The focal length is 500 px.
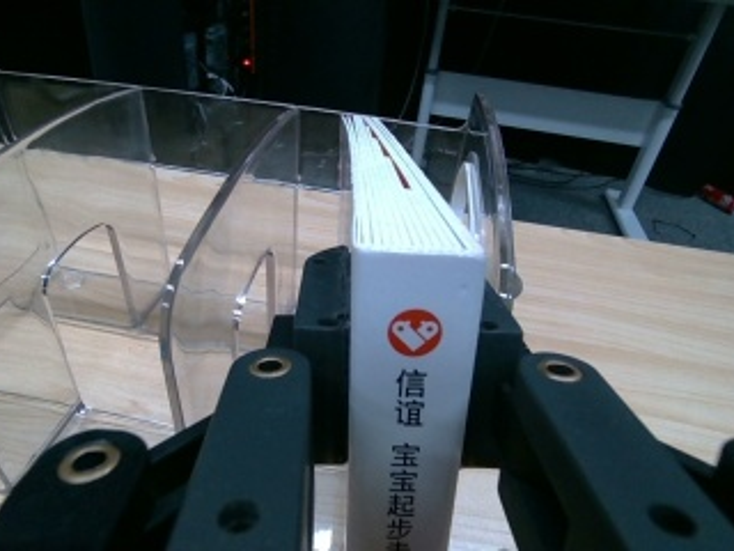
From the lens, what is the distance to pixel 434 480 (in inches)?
3.14

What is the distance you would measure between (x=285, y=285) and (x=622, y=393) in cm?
19.1

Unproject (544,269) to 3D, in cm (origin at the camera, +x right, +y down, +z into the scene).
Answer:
(12.6, -0.4, 36.1)

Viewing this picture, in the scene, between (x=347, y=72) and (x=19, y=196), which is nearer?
(x=19, y=196)

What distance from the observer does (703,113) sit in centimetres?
178.7

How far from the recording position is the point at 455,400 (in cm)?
7.4

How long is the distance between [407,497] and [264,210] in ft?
0.457

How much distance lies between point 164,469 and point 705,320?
14.30 inches

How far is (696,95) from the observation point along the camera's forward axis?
175.5cm

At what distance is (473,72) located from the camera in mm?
1667

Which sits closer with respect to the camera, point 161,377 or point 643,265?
point 161,377

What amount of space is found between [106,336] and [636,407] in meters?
0.289

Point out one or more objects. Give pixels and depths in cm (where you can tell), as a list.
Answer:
- rack (92, 219): 21.4 cm
- book (411, 244)

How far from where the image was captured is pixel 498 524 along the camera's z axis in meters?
0.211

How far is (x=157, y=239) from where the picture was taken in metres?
0.265

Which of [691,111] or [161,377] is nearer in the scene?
[161,377]

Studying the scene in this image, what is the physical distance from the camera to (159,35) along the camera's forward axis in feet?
4.711

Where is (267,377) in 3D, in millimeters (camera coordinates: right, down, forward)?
(-14, 15, 71)
